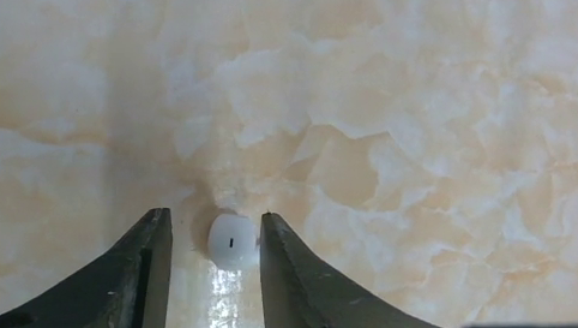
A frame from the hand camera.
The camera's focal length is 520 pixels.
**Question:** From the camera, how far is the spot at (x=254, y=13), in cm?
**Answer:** 17.2

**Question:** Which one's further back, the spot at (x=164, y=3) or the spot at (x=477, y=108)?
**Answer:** spot at (x=477, y=108)

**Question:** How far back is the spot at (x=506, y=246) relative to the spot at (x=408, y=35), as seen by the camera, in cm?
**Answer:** 3.2

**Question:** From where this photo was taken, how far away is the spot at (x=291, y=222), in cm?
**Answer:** 18.5

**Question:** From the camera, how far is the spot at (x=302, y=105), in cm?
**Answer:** 18.3

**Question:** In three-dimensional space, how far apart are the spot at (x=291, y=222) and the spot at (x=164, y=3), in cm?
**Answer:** 8.5

